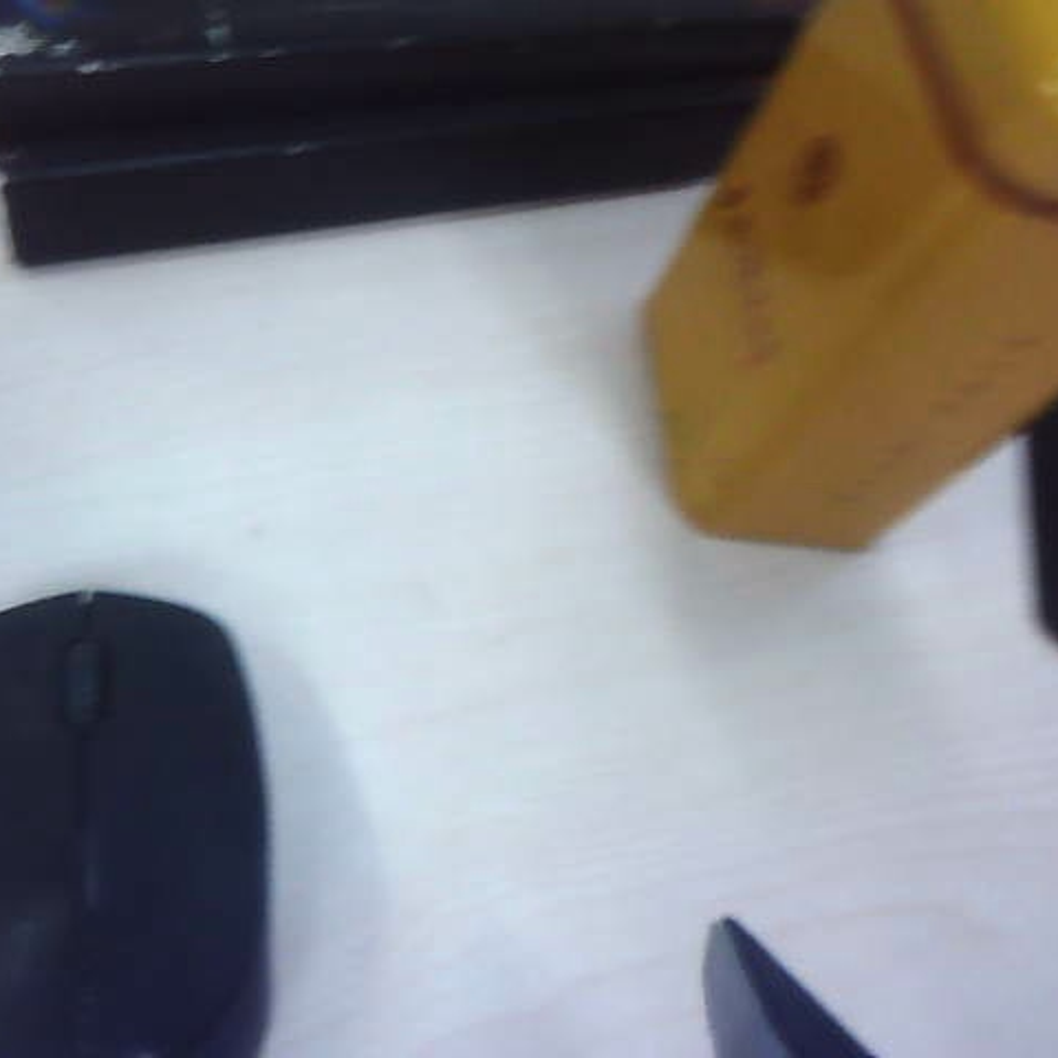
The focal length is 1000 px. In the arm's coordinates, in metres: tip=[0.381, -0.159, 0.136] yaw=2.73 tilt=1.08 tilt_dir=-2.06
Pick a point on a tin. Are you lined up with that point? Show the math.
Tin: at (862, 331)
Spot straight below the gripper: (277, 1038)
Offset right in the image: about 0.098 m
Offset up in the image: about 0.120 m
Image right, in the arm's axes = (cos(yaw), sin(yaw)) = (cos(2.73), sin(2.73)) = (-0.916, 0.400)
Image up, in the arm's axes = (-sin(yaw), cos(yaw)) = (-0.400, -0.916)
Move = offset right * image right + offset up * image up = 0.098 * (-0.916, 0.400) + 0.120 * (-0.400, -0.916) = (-0.138, -0.071) m
New position = tip + move = (0.381, -0.159) + (-0.138, -0.071) = (0.243, -0.230) m
Distance to move = sqrt((-0.138)^2 + (-0.071)^2) = 0.155 m
Lined up (within 0.02 m)? 0.155 >= 0.02, so no
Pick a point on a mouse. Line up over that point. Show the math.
Mouse: at (84, 805)
Spot straight below the gripper: (277, 1038)
Offset right in the image: about -0.036 m
Offset up in the image: about 0.031 m
Image right, in the arm's axes = (cos(yaw), sin(yaw)) = (cos(2.73), sin(2.73)) = (-0.916, 0.400)
Image up, in the arm's axes = (-sin(yaw), cos(yaw)) = (-0.400, -0.916)
Move = offset right * image right + offset up * image up = -0.036 * (-0.916, 0.400) + 0.031 * (-0.400, -0.916) = (0.021, -0.043) m
New position = tip + move = (0.381, -0.159) + (0.021, -0.043) = (0.402, -0.202) m
Distance to move = sqrt(0.021^2 + (-0.043)^2) = 0.048 m
Lined up before the move (within 0.02 m)? 0.048 >= 0.02, so no
